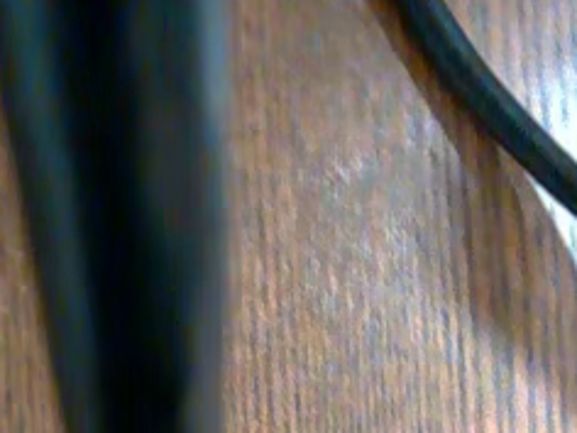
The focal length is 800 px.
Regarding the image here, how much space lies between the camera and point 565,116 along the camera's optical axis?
127 mm

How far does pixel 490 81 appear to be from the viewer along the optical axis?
12.4 centimetres

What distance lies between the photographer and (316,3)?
0.402 ft

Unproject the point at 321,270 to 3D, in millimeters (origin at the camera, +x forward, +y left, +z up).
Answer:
(119, -4, -8)

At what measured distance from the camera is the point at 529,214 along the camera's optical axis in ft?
0.411

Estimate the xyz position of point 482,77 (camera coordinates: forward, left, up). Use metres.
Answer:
(0.124, -0.028, 0.020)

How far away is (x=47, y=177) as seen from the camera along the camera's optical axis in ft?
0.374

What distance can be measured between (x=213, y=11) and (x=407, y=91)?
3.1cm

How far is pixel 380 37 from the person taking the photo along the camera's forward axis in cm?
12.4

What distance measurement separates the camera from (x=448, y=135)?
124 mm

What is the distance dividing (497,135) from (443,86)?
0.011 m

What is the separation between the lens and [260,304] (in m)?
0.117

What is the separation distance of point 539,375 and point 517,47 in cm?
4.9

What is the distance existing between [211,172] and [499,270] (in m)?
0.045

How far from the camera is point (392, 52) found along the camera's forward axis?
124 millimetres

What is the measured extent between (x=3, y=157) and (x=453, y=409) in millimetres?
76

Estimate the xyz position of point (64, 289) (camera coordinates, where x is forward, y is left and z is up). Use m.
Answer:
(0.113, 0.033, -0.011)

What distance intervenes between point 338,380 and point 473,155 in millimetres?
39
